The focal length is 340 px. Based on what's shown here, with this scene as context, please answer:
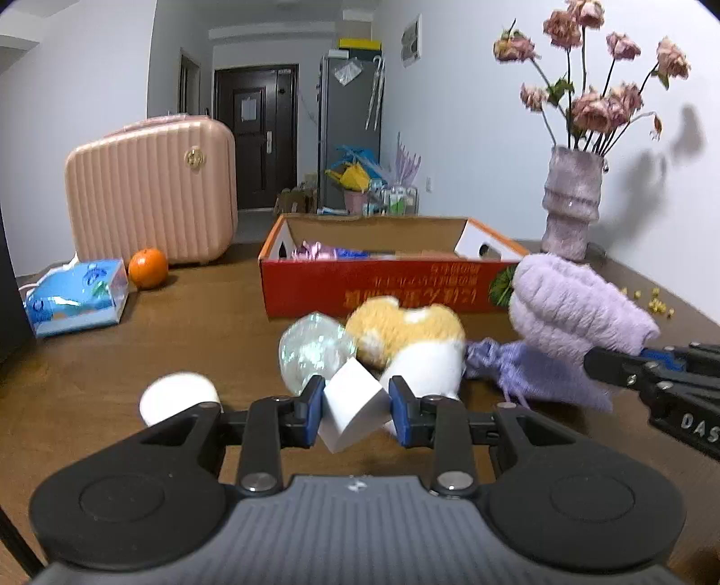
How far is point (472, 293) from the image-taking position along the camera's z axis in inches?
15.01

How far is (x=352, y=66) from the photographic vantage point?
2.52 meters

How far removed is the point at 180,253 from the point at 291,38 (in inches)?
185.23

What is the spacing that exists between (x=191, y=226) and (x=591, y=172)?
760mm

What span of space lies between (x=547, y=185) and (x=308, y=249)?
0.55 m

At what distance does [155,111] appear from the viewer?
6.970 feet

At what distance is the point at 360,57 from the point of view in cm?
253.9

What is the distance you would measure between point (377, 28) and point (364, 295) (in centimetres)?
355.0

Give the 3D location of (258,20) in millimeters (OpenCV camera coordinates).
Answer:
(-1295, -3628, 3067)

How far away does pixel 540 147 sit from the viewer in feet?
3.10

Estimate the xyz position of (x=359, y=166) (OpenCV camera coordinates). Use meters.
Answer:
(0.012, -1.107, 2.620)

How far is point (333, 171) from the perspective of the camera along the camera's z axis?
2.77 m

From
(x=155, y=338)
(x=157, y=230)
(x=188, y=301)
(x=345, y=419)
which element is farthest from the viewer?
(x=157, y=230)

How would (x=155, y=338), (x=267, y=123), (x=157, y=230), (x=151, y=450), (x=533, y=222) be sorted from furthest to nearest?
(x=267, y=123), (x=533, y=222), (x=157, y=230), (x=155, y=338), (x=151, y=450)

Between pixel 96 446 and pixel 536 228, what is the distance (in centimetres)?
124.4

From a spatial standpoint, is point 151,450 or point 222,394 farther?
point 222,394

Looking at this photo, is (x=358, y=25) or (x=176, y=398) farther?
(x=358, y=25)

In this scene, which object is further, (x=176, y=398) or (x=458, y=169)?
(x=458, y=169)

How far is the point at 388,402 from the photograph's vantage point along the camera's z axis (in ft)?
0.43

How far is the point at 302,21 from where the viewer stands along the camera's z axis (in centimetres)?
324.9

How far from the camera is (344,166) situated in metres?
2.74

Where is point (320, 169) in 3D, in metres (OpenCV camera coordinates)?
(-0.351, -1.221, 2.955)

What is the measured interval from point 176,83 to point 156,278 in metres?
3.31
